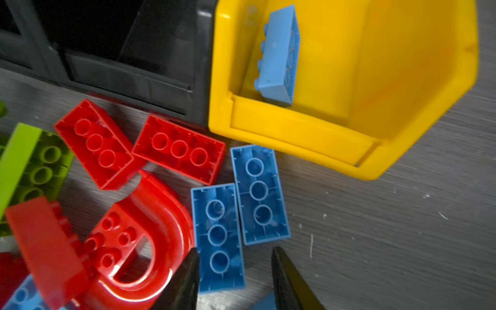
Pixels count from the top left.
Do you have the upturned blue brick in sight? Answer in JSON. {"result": true}
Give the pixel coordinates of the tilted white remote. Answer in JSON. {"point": null}
